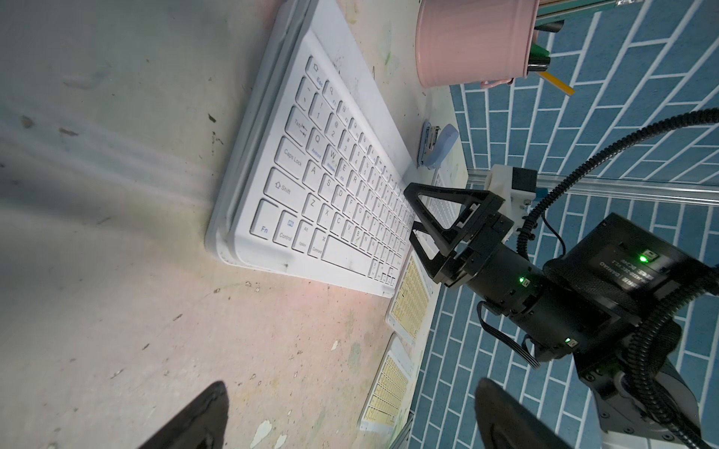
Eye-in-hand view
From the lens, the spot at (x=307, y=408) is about 10.0 in away.
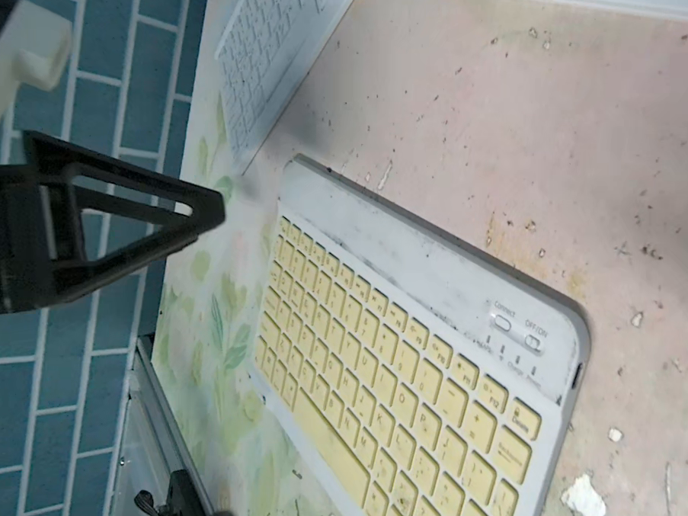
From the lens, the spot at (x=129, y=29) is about 22.3 in away.
